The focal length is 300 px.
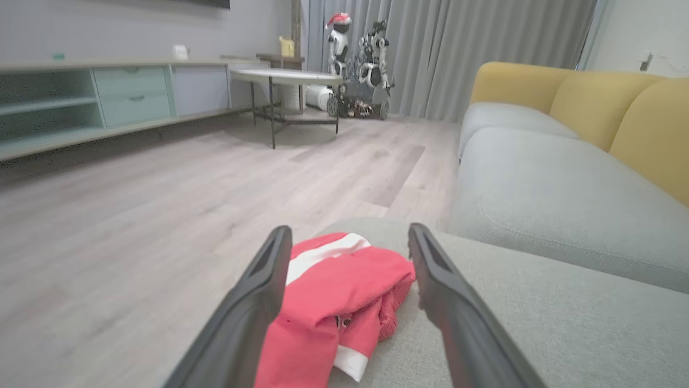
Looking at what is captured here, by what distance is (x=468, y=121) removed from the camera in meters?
2.068

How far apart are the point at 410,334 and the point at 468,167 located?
86.4 cm

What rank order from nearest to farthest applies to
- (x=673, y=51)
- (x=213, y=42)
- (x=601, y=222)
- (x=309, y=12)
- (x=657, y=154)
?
(x=601, y=222) < (x=657, y=154) < (x=673, y=51) < (x=213, y=42) < (x=309, y=12)

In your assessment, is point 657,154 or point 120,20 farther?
point 120,20

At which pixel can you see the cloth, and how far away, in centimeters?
(336,286), 25.4 centimeters

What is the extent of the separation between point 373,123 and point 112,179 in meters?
2.224

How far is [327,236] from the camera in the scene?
0.375 meters

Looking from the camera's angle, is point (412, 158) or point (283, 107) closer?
point (412, 158)

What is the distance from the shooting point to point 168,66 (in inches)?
70.29

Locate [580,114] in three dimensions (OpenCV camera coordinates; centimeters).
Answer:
(136.4, -46.2, 167.4)

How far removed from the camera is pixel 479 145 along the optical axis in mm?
1182

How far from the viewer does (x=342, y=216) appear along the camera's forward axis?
4.086 ft

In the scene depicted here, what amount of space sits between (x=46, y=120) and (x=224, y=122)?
123.3 cm

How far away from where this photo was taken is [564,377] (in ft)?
0.763

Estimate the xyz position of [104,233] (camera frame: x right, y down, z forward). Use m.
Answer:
(-0.834, 0.137, 1.009)

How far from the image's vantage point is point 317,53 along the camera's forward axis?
3874mm

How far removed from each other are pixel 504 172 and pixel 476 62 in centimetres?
299.6

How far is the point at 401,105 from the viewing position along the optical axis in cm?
369.2
